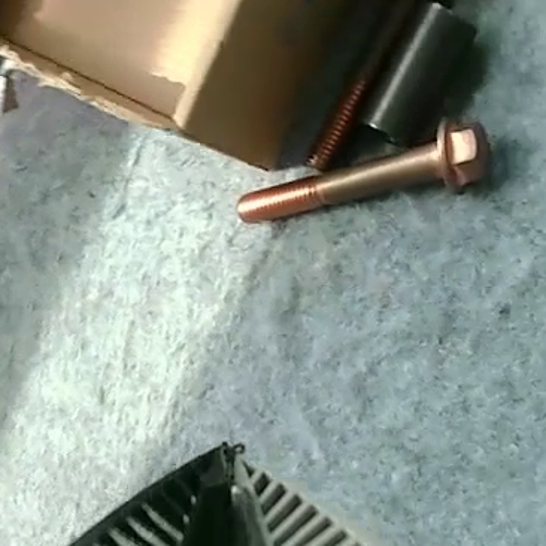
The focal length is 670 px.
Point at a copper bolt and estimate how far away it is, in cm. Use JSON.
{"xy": [455, 160], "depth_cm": 17.2}
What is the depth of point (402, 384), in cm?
19.4
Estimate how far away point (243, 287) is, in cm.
21.8
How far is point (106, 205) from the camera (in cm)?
24.4
